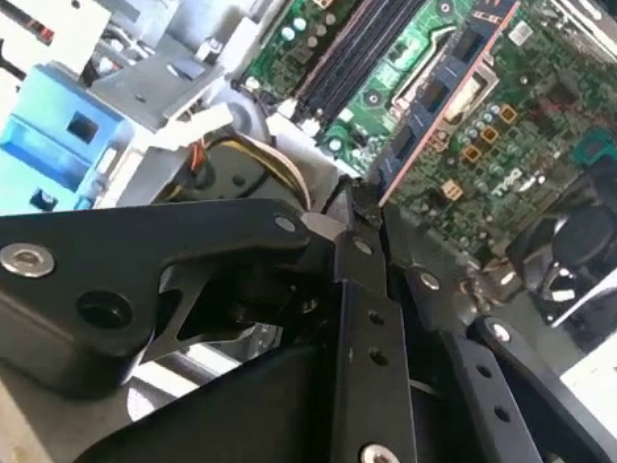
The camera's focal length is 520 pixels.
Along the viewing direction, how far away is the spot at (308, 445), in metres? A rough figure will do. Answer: I'd say 0.07 metres.
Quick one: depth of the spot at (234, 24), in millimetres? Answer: Close to 366 millimetres.
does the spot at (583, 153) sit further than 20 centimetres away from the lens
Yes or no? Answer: Yes
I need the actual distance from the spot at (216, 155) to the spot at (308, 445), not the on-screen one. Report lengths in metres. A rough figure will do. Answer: Looks like 0.35 metres.
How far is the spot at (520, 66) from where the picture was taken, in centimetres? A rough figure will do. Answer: Around 35 centimetres.
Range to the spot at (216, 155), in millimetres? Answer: 403 millimetres or so.
